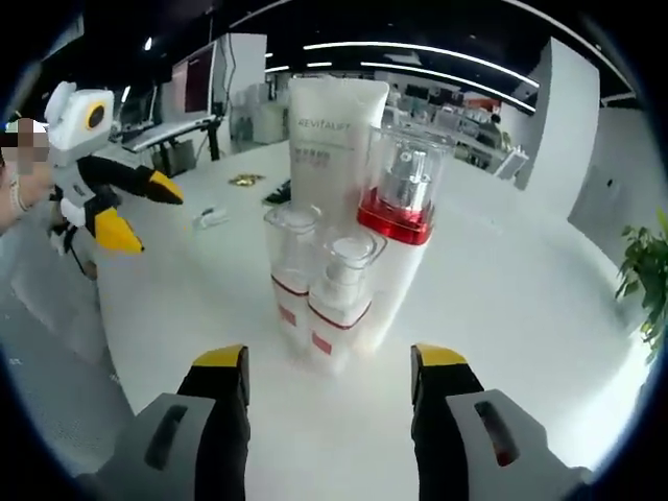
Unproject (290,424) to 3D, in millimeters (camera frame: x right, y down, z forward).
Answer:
(-29, 126, 124)

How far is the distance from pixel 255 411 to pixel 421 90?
558.8 cm

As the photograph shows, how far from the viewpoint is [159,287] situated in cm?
20.5

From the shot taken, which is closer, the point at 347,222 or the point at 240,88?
the point at 347,222

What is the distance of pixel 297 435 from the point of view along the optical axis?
0.385ft

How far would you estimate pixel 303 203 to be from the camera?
0.438ft

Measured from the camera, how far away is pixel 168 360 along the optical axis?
0.474 ft

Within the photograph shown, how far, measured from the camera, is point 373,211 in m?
0.103

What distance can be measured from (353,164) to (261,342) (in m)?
0.159

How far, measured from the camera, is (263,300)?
0.212 meters

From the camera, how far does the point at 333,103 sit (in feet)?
0.318

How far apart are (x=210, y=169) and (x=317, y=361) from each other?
552mm

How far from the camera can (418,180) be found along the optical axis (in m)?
0.086

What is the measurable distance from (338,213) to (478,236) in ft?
1.097

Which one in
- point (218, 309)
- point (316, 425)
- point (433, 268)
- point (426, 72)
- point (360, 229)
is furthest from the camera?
point (426, 72)

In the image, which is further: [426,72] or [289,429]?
[426,72]

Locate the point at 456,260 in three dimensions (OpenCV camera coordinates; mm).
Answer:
(179, 12, 278)
